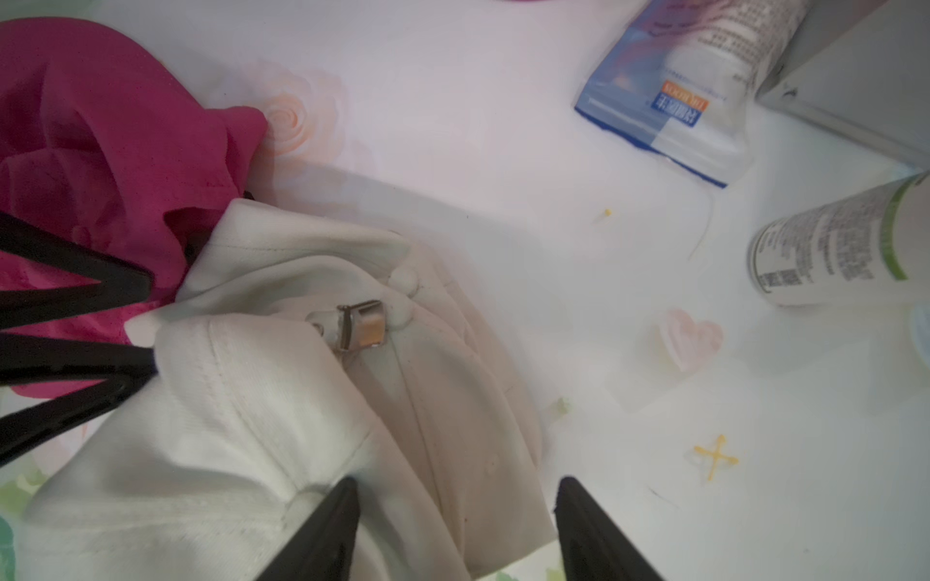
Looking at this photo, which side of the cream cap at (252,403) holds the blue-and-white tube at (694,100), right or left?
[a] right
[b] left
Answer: a
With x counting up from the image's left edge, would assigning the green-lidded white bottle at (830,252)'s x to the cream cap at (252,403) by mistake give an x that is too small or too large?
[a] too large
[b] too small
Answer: a
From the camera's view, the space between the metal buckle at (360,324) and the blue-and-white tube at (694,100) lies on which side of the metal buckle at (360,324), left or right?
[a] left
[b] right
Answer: b
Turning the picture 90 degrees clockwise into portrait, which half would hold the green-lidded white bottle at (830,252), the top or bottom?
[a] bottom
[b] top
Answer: a
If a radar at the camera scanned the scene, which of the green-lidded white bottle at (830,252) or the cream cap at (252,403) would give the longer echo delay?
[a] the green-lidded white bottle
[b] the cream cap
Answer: a
